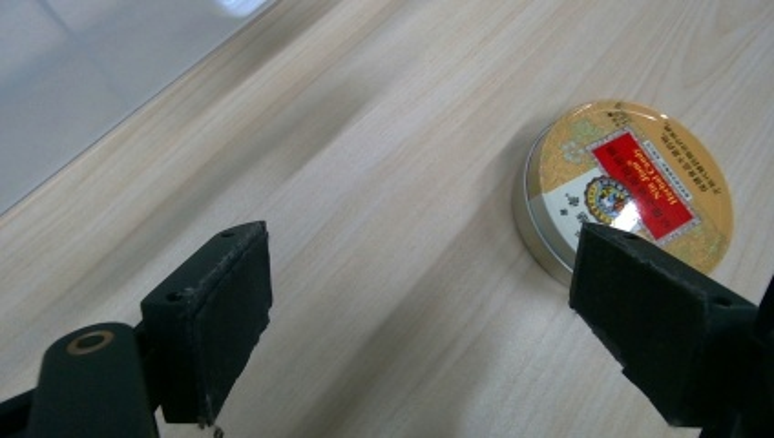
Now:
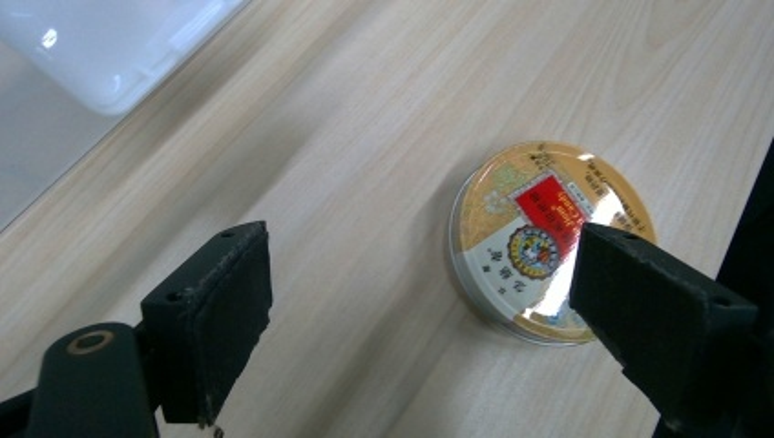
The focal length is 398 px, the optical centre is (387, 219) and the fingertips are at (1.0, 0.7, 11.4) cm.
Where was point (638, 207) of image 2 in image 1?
[712, 169]
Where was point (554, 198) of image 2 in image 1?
[630, 153]
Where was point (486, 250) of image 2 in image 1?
[564, 195]
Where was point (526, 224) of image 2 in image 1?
[603, 175]
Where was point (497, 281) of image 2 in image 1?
[574, 225]
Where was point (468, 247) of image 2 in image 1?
[546, 190]
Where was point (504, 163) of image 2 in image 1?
[582, 117]
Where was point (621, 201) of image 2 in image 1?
[696, 163]
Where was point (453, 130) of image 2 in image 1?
[523, 92]
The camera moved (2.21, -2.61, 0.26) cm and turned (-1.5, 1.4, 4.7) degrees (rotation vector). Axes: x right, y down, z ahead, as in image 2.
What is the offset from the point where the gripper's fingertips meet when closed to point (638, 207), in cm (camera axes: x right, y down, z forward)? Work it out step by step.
In image 1: (712, 169)
Lens distortion: small
Corrected for the turn = (712, 169) rotated by (1.5, -1.4, -4.7) degrees = (692, 134)
Shift in y = 134 - 207 = -73 px
Pixels from centre = 134 - 219 = -85 px
Depth = (focal length * move down - pixels from centre * move ahead) / shift = (398 * (-2.61) - (-85) * 0.26) / (-73) = (-1038.78 - (-22.1)) / (-73) = -1016.68 / (-73) = 13.9 cm
Right of the camera = (x - centre x) * depth / focal length = (638 - 387) * 13.9 / 398 = 8.8 cm
Down from the camera = (y - centre y) * depth / focal length = (207 - 219) * 13.9 / 398 = -0.4 cm
Offset = (right, down, depth) - fingertips = (8.8, -0.4, 13.9) - (1.0, 0.7, 11.4) = (7.8, -1.1, 2.5) cm
Between the fingers? no
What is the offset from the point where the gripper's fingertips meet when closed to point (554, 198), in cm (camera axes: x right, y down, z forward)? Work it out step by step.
In image 1: (630, 153)
Lens distortion: small
Corrected for the turn = (630, 153) rotated by (1.5, -1.4, -4.7) degrees = (612, 124)
Shift in y = 124 - 198 = -74 px
Pixels from centre = 124 - 219 = -95 px
Depth = (focal length * move down - pixels from centre * move ahead) / shift = (398 * (-2.61) - (-95) * 0.26) / (-74) = (-1038.78 - (-24.7)) / (-74) = -1014.08 / (-74) = 13.7 cm
Right of the camera = (x - centre x) * depth / focal length = (554 - 387) * 13.7 / 398 = 5.7 cm
Down from the camera = (y - centre y) * depth / focal length = (198 - 219) * 13.7 / 398 = -0.7 cm
Offset = (right, down, depth) - fingertips = (5.7, -0.7, 13.7) - (1.0, 0.7, 11.4) = (4.7, -1.4, 2.3) cm
Between the fingers? no
